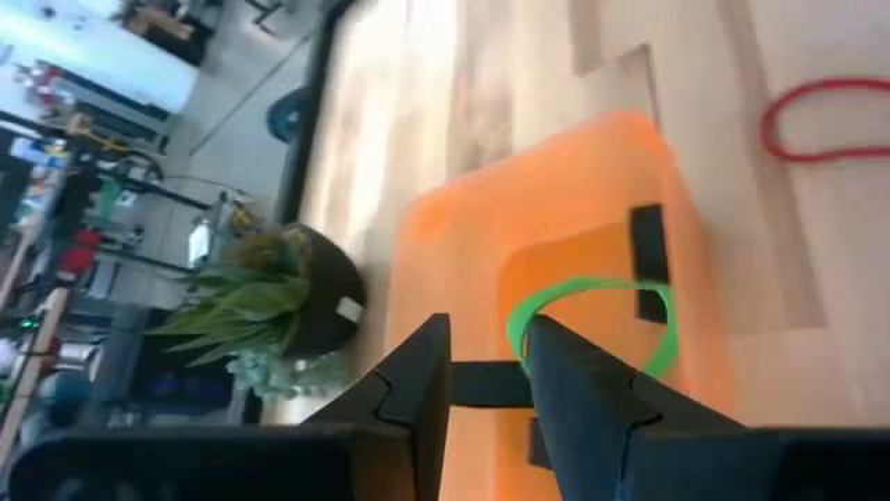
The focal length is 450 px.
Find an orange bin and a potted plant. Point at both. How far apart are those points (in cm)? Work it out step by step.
Orange bin: pixel (520, 228), depth ≈ 23.4 cm
Potted plant: pixel (270, 315), depth ≈ 26.7 cm
Difference in the image plane ≈ 15.2 cm
Depth difference = 26.7 - 23.4 = 3.3 cm
Total distance = √(difference in the image plane² + depth difference²) = √(15.2² + 3.3²) = 15.6 cm
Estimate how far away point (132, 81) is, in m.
4.383
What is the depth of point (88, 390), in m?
2.375
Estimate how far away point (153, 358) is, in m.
2.209
